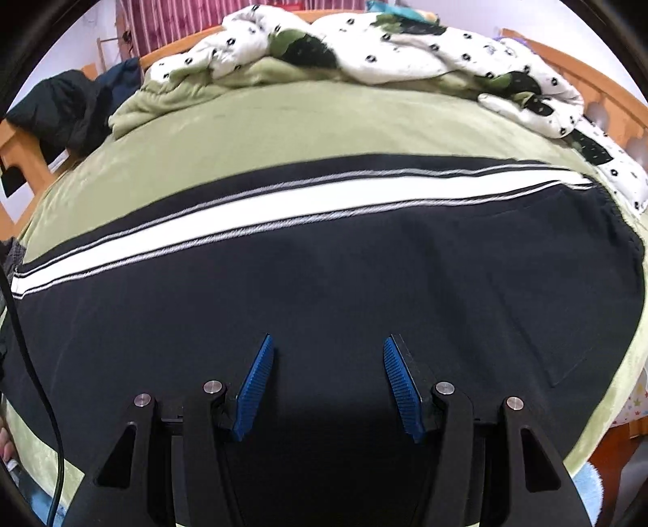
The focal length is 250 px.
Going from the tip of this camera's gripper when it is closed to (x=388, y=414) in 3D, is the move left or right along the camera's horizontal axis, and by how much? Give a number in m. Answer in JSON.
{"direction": "right", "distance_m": 0.027}

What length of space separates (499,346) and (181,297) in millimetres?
196

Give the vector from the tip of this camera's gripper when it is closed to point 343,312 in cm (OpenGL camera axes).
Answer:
(0.7, 1.6, -0.4)

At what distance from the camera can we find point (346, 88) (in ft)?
1.489

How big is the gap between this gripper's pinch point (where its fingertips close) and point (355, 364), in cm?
1.8

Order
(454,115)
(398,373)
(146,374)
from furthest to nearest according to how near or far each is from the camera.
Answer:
(454,115)
(146,374)
(398,373)

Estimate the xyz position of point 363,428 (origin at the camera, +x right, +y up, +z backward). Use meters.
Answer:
(0.016, -0.072, -0.101)

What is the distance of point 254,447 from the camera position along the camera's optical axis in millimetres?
95

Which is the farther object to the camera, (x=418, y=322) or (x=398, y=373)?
(x=418, y=322)

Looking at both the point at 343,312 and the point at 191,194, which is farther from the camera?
the point at 191,194

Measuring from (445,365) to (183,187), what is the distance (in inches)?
11.87

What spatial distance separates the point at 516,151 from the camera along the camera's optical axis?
0.965 ft

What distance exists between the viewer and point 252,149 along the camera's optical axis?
28.0 centimetres

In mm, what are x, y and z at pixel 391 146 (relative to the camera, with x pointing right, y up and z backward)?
(77, 159, -275)

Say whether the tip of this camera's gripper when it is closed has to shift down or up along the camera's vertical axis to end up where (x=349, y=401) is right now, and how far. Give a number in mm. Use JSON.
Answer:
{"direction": "down", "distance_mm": 23}

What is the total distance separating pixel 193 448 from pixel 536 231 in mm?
259

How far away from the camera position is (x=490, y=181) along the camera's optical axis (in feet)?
0.640

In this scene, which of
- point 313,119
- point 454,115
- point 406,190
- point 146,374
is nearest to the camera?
point 146,374

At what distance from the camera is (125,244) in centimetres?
16.6

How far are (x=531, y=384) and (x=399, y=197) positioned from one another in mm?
160

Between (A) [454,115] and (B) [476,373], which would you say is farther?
(A) [454,115]

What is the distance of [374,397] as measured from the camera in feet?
0.356

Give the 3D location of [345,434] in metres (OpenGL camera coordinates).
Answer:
(0.008, -0.074, -0.100)

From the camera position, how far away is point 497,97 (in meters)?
0.416

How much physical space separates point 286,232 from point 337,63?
22.82 inches

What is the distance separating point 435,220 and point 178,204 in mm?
212

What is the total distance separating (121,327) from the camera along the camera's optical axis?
0.131 meters
